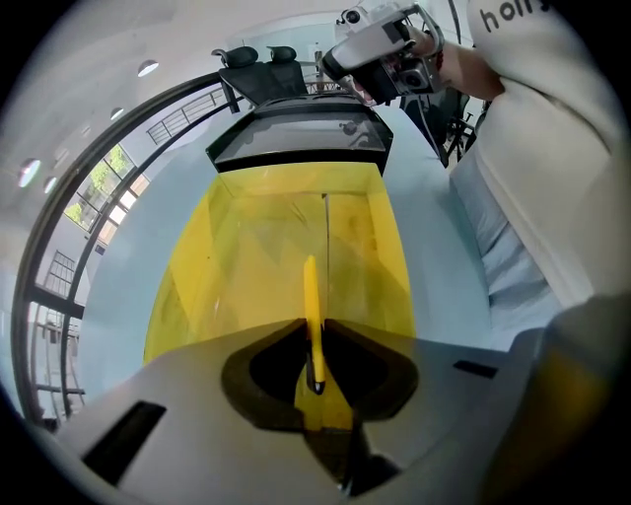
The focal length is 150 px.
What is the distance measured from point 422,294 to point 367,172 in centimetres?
13.8

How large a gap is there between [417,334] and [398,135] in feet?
1.325

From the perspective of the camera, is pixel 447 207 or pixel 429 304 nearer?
pixel 429 304

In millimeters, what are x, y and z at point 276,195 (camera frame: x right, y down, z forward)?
(-49, -67, 182)

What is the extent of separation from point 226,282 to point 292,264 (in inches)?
2.94

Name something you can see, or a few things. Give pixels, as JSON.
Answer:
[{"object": "dark railing", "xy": [117, 137]}]

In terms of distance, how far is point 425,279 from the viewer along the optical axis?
0.131 m

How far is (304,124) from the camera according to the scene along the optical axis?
0.170m

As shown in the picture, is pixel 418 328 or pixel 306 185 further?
pixel 306 185

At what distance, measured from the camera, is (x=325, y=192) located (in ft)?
0.561

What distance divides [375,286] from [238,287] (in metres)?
0.134

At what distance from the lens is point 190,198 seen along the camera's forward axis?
23.2 centimetres

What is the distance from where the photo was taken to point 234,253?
156 millimetres

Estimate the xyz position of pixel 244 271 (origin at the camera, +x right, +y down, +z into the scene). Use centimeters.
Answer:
(-7.4, 2.5, 14.6)

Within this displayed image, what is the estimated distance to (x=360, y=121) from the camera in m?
0.164

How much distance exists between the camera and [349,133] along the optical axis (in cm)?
14.6

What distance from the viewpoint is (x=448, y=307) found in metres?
0.114

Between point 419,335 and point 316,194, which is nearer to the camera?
point 419,335
